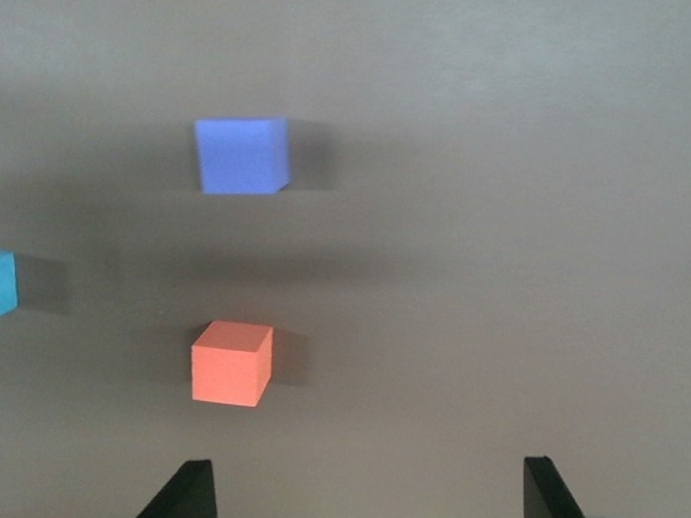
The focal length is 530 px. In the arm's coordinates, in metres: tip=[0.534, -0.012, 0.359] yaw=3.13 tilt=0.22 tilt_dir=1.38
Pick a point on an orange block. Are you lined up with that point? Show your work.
Orange block: pixel (233, 350)
Where the gripper would land: (403, 218)
Gap right in the image ≈ -0.159 m
Gap up in the image ≈ -0.114 m
Image right, in the arm's axes = (cos(yaw), sin(yaw)) = (cos(3.13), sin(3.13)) = (-1.000, 0.012)
Image up, in the arm's axes = (-sin(yaw), cos(yaw)) = (-0.012, -1.000)
Move = gap right × image right + gap up × image up = -0.159 × (-1.000, 0.012) + (-0.114) × (-0.012, -1.000) = (0.160, 0.112) m
Target = tip + move = (0.534, -0.012) + (0.160, 0.112) = (0.694, 0.100) m
Distance to move = √(0.160² + 0.112²) = 0.195 m
Lined up (within 0.02 m)? 0.195 ≥ 0.02, so no
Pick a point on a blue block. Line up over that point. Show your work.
Blue block: pixel (242, 151)
Where the gripper would land: (403, 218)
Gap right in the image ≈ -0.128 m
Gap up in the image ≈ 0.069 m
Image right, in the arm's axes = (cos(yaw), sin(yaw)) = (cos(3.13), sin(3.13)) = (-1.000, 0.012)
Image up, in the arm's axes = (-sin(yaw), cos(yaw)) = (-0.012, -1.000)
Move = gap right × image right + gap up × image up = -0.128 × (-1.000, 0.012) + 0.069 × (-0.012, -1.000) = (0.127, -0.071) m
Target = tip + move = (0.534, -0.012) + (0.127, -0.071) = (0.661, -0.083) m
Distance to move = √(0.127² + (-0.071)²) = 0.145 m
Already lined up (within 0.02 m)? 0.145 ≥ 0.02, so no
